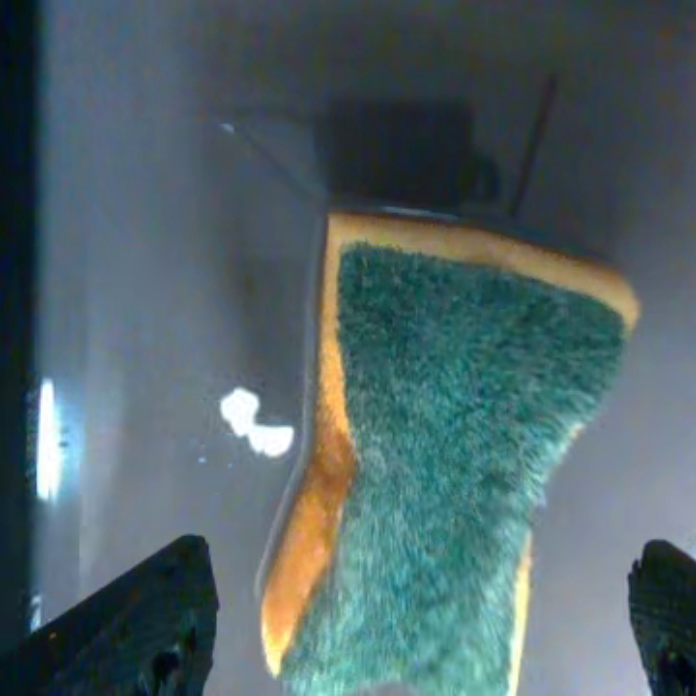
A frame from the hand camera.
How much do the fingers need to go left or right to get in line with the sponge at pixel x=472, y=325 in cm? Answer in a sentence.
Measured left/right from the fingertips, the sponge at pixel x=472, y=325 sits 0.9 cm to the right.
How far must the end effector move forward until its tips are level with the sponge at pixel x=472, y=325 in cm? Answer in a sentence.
Moving straight along its axis, the tool tip reaches the level of the sponge at pixel x=472, y=325 after 2.2 cm.
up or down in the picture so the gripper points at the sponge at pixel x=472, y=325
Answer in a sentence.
To face the sponge at pixel x=472, y=325 head-on, the arm should shift in its camera frame up.
